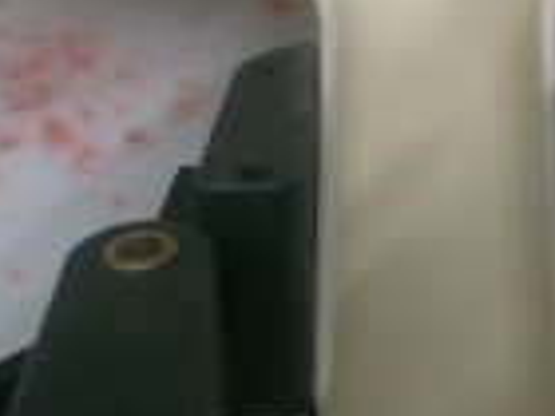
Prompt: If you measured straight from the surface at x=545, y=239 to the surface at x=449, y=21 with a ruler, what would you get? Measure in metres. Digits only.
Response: 0.029

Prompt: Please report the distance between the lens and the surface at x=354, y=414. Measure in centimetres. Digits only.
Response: 10.1

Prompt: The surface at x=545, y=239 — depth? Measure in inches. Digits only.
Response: 3.9

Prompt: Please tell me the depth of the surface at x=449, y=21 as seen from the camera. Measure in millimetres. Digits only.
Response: 102

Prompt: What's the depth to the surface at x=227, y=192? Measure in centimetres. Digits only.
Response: 7.4

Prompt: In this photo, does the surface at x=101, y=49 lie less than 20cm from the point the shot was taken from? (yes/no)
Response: Yes

